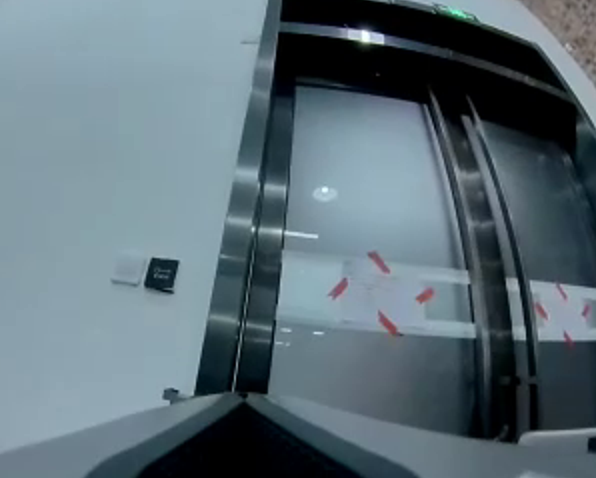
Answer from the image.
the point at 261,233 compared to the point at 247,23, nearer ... The point at 261,233
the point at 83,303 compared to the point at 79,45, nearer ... The point at 83,303
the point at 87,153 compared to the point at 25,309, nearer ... The point at 25,309
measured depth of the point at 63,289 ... 70.6 centimetres
